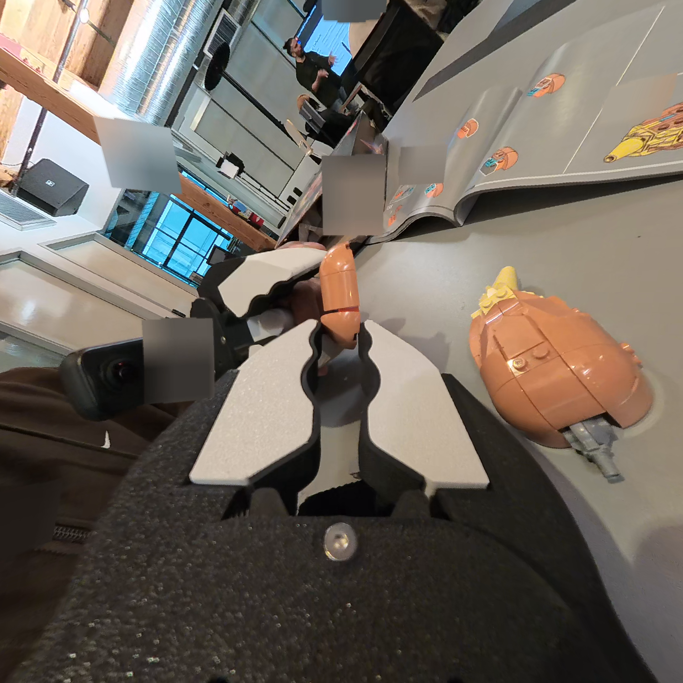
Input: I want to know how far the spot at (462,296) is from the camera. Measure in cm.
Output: 20.2 centimeters.
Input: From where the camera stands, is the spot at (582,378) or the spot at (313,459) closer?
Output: The spot at (313,459).
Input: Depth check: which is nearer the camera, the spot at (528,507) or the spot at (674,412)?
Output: The spot at (528,507).
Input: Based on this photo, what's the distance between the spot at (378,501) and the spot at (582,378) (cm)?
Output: 12.5 centimeters.
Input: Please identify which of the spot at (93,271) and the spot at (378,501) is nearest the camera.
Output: The spot at (378,501).
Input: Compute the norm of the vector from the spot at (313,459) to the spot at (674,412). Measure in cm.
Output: 12.1 centimeters.
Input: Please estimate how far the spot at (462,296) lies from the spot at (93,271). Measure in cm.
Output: 392.3 centimeters.
